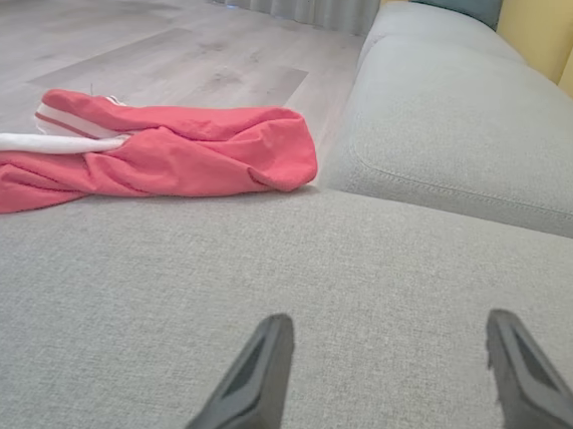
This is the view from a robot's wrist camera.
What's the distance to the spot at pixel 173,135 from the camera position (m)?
0.412 meters
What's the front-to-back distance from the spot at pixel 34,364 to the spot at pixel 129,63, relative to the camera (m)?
1.823 meters
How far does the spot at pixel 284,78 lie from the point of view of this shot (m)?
2.257 meters
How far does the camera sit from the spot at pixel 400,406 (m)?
0.224 meters
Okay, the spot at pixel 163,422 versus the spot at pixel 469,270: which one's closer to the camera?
The spot at pixel 163,422
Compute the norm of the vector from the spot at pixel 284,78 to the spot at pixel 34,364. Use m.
2.119 meters
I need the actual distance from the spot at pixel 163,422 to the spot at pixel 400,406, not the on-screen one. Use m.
0.108 meters
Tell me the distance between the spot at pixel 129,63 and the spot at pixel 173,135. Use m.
1.793 meters
